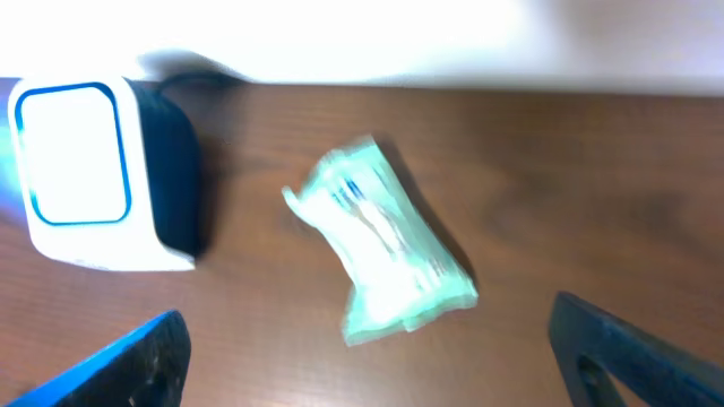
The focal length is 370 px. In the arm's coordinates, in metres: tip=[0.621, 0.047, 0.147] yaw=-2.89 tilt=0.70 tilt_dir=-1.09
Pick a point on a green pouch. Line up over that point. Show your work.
Green pouch: at (413, 284)
Spot straight below the gripper: (402, 312)
Error right in the picture ≈ 0.008 m
Error up in the picture ≈ 0.018 m
Picture right, in the arm's axes = (cos(yaw), sin(yaw)) = (cos(-2.89), sin(-2.89)) = (-0.969, -0.249)
Picture up, in the arm's axes = (-sin(yaw), cos(yaw)) = (0.249, -0.969)
Move = error right * picture right + error up * picture up = 0.008 * (-0.969, -0.249) + 0.018 * (0.249, -0.969) = (-0.003, -0.019) m
Target = tip + move = (0.621, 0.047) + (-0.003, -0.019) = (0.618, 0.028) m
Length of the move = sqrt((-0.003)^2 + (-0.019)^2) = 0.019 m
Lined up before the move (within 0.02 m)? 0.019 < 0.02, so yes
